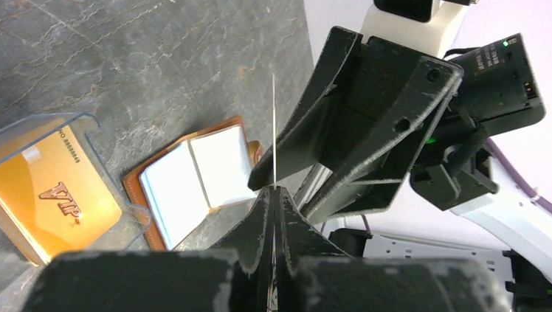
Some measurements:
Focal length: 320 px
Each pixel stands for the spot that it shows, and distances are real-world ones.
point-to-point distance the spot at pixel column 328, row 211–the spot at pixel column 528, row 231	10.6 in.
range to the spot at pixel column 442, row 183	11.4 in.
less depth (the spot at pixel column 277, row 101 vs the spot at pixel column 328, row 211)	The spot at pixel column 328, row 211.
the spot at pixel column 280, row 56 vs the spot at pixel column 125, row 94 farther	The spot at pixel column 280, row 56.
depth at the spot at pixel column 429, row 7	7.3 in.
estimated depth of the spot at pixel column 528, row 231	12.7 in.
